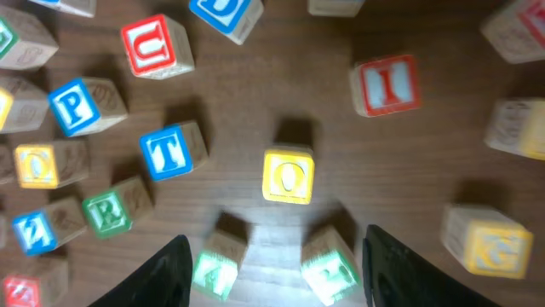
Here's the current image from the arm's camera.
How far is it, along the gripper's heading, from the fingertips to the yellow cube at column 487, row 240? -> 5.4 cm
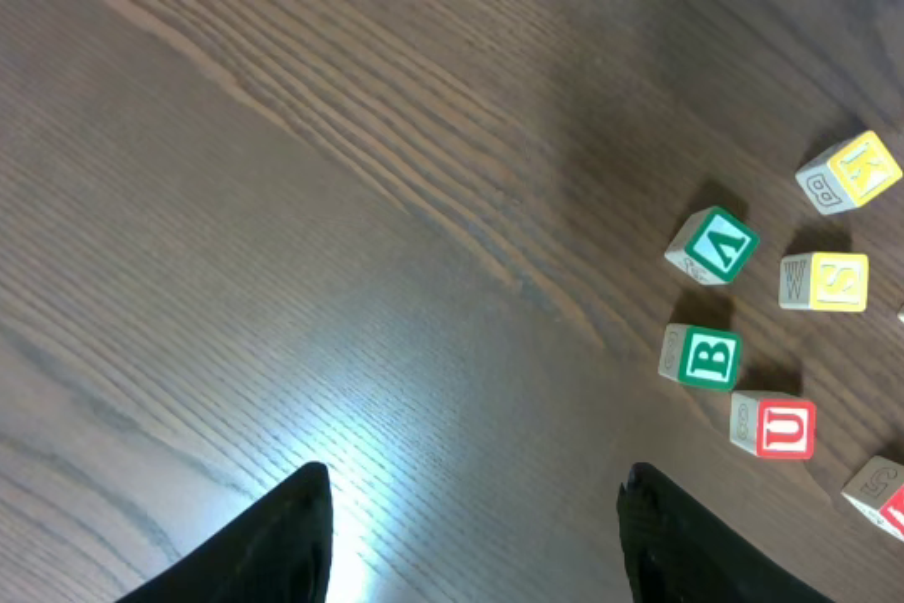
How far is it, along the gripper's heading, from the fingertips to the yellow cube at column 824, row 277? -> 18.8 cm
